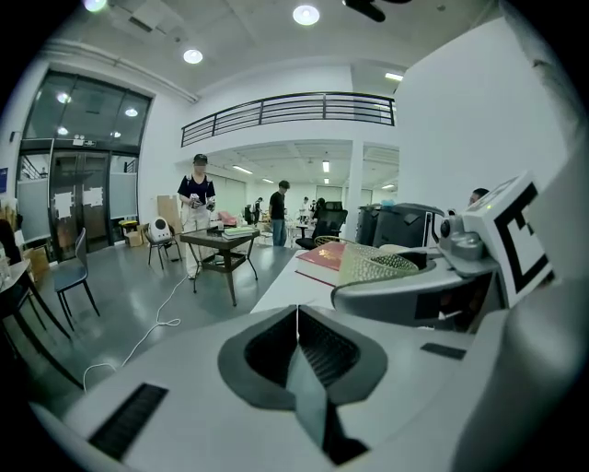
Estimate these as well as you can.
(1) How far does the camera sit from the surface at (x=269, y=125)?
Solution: Around 2.617m.
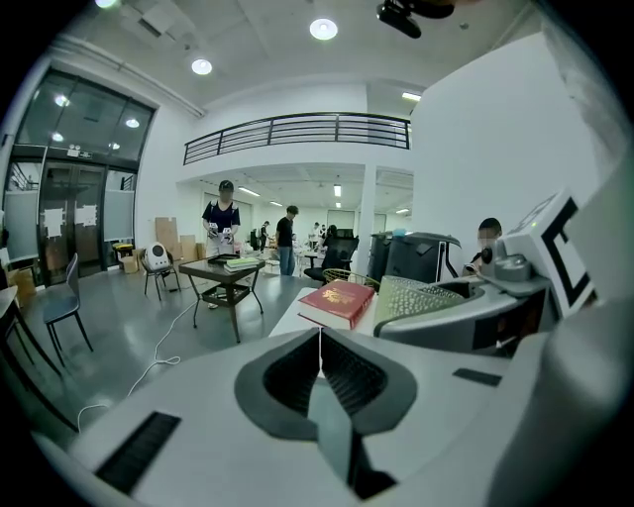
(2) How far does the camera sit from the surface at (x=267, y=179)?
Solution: Around 4.132m.
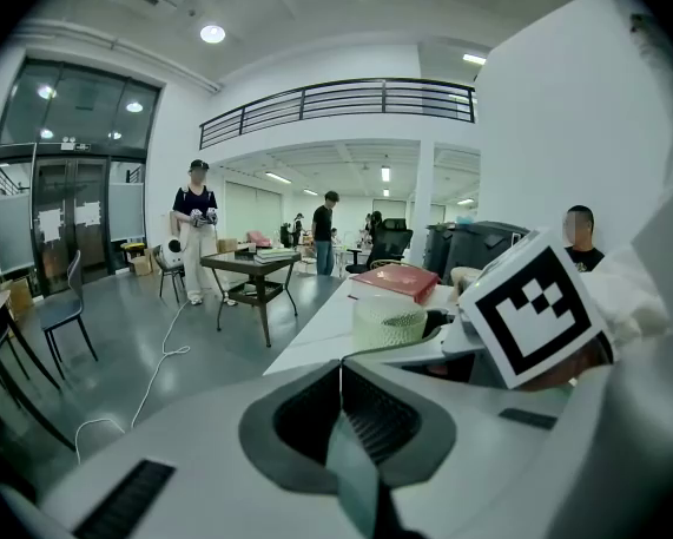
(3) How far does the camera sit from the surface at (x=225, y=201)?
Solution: Around 4.954m.
